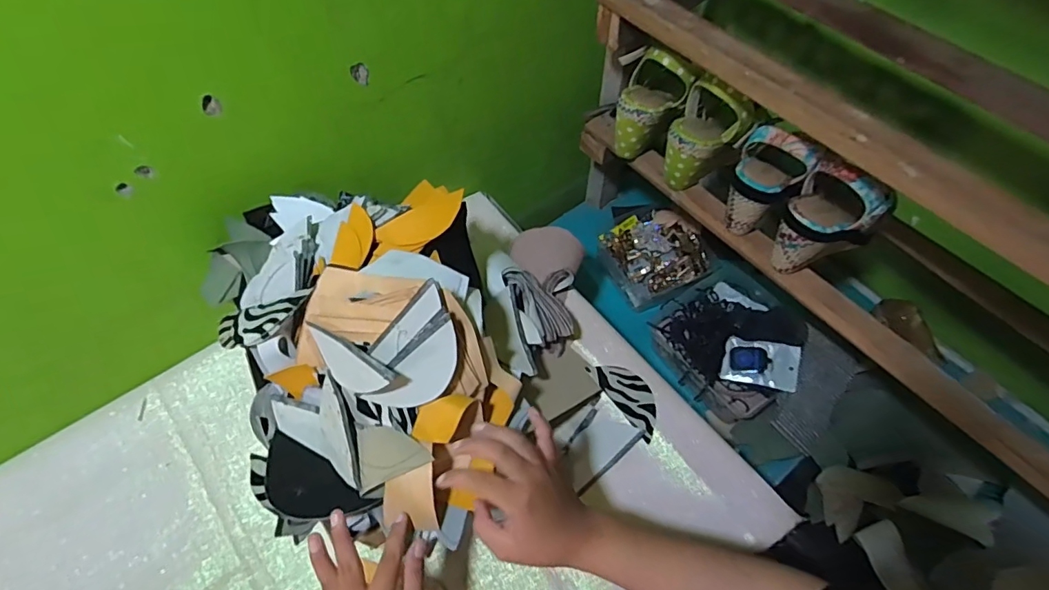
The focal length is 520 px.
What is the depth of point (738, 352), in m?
0.76
